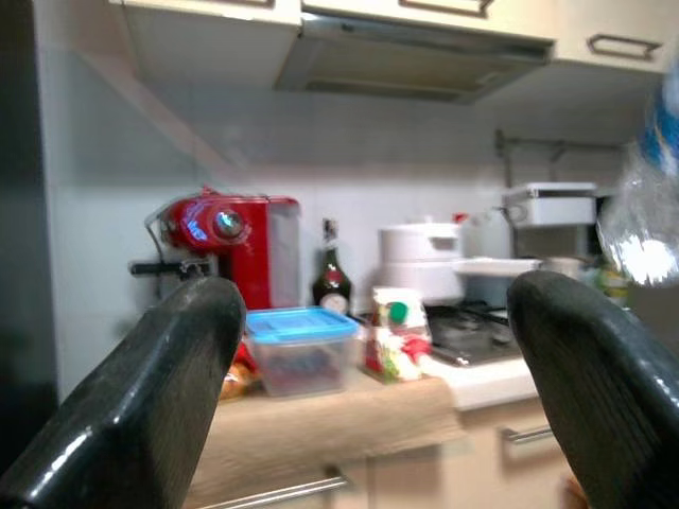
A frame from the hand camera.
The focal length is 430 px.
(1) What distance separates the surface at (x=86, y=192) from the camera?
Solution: 89.2 centimeters
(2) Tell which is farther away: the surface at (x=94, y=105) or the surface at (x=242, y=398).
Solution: the surface at (x=94, y=105)
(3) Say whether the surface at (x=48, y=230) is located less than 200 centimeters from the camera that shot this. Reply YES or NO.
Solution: YES
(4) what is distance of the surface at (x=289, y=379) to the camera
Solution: 48.2 centimeters
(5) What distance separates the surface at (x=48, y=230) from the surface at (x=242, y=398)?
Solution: 63.3 centimeters
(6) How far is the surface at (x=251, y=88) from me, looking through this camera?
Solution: 100.6 centimeters
